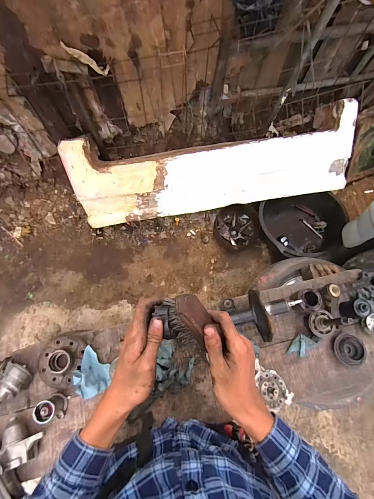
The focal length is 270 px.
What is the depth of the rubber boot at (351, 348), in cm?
86.5
